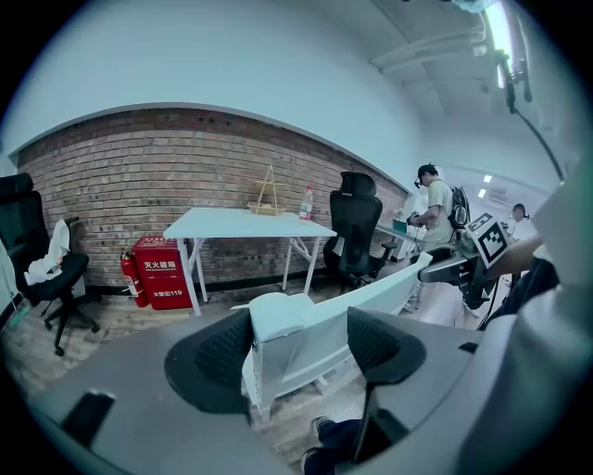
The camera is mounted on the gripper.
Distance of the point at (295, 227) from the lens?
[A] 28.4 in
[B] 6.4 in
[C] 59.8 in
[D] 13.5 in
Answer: [A]
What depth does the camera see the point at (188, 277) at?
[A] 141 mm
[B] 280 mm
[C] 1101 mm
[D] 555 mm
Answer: [D]
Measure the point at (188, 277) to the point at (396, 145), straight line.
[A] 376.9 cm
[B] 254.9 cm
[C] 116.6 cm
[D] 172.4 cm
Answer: [B]
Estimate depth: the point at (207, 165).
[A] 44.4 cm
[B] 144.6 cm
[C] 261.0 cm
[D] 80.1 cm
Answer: [D]
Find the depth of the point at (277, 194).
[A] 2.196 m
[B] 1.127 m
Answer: [B]
